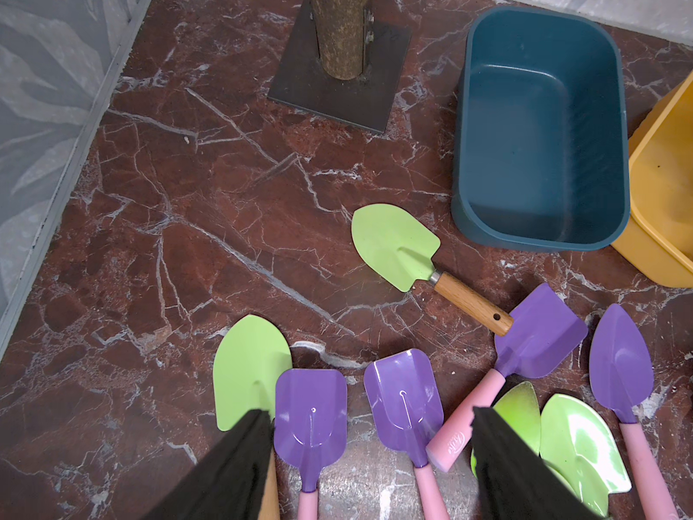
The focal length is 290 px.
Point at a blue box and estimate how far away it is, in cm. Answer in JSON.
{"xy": [536, 135], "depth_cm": 35.8}
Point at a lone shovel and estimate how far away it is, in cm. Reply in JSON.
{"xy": [393, 245], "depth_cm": 32.2}
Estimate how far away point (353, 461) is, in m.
0.286
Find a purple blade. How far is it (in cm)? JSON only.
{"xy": [541, 332], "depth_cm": 30.9}
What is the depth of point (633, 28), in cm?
42.3
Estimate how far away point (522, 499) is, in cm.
6.4
